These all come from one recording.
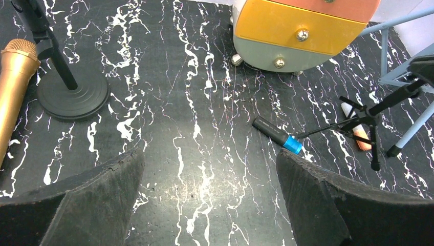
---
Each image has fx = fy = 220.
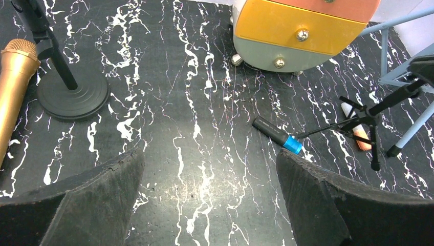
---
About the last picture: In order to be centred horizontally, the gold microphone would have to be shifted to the right.
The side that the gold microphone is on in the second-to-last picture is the left.
